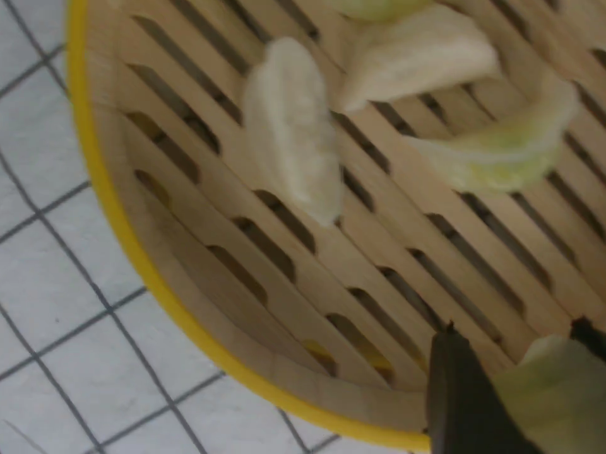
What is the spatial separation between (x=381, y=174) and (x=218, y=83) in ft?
0.244

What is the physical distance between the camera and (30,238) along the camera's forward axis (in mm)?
253

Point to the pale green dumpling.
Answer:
(572, 404)

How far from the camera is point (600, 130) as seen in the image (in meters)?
0.227

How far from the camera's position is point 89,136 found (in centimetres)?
20.9

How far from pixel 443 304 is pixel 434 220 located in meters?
0.035

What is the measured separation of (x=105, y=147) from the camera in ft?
0.702

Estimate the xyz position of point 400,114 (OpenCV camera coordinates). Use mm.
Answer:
(39, -45, 229)

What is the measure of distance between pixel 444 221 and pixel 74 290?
16.5cm

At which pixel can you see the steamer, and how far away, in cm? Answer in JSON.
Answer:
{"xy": [95, 170], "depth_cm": 20.7}

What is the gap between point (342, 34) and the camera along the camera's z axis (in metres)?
0.226

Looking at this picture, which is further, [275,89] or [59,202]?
[59,202]

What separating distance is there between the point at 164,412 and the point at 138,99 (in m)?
0.141

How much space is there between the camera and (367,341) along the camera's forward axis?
238 millimetres

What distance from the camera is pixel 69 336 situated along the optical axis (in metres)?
0.258

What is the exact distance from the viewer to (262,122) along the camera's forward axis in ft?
0.740

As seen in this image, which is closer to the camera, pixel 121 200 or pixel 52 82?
pixel 121 200

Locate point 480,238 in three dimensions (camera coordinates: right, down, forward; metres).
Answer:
(0.072, 0.005, 0.232)
